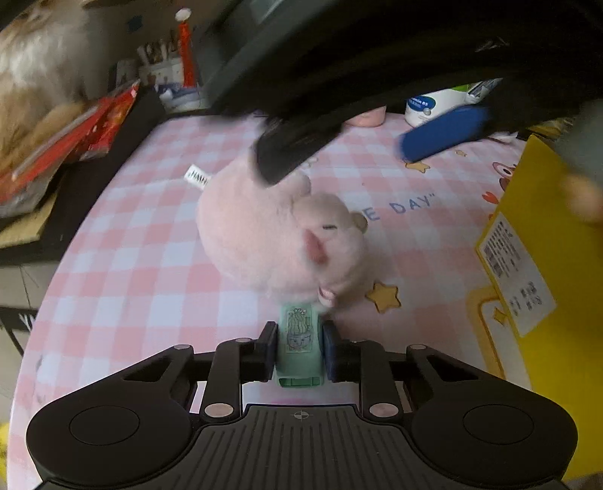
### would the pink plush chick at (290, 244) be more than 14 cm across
No.

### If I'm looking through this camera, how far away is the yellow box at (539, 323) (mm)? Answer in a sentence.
In camera coordinates, the yellow box at (539, 323) has a depth of 137 mm.

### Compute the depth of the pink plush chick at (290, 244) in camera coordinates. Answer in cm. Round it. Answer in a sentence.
The pink plush chick at (290, 244) lies at roughly 13 cm from the camera.

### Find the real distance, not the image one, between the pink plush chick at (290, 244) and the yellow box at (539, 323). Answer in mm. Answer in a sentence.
The 3D distance between the pink plush chick at (290, 244) and the yellow box at (539, 323) comes to 173 mm.

